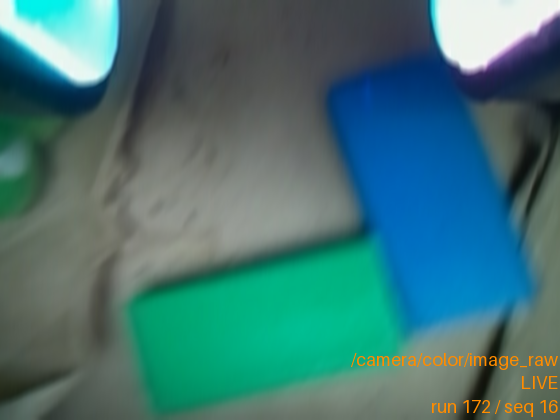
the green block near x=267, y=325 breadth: 2.8 cm
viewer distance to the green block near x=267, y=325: 9.8 cm
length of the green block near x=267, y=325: 6.0 cm
